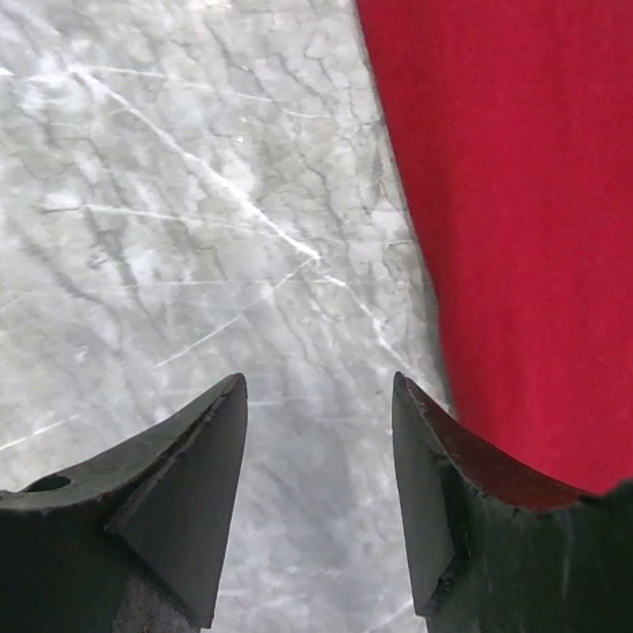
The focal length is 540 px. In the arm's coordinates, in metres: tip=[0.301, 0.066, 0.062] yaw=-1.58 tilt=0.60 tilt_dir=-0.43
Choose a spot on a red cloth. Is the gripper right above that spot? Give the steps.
Red cloth: at (576, 136)
Going straight down, the gripper lands at: (286, 329)
Gap right in the picture ≈ 0.109 m
Gap up in the picture ≈ 0.067 m
Picture right, in the arm's axes = (cos(yaw), sin(yaw)) = (cos(-1.58), sin(-1.58)) = (-0.009, -1.000)
Picture up, in the arm's axes = (-sin(yaw), cos(yaw)) = (1.000, -0.009)
Move = gap right × picture right + gap up × picture up = 0.109 × (-0.009, -1.000) + 0.067 × (1.000, -0.009) = (0.066, -0.110) m
New position = tip + move = (0.301, 0.066) + (0.066, -0.110) = (0.367, -0.044) m
Distance to move = √(0.066² + (-0.110)²) = 0.128 m
Lined up (within 0.02 m)? 0.128 ≥ 0.02, so no
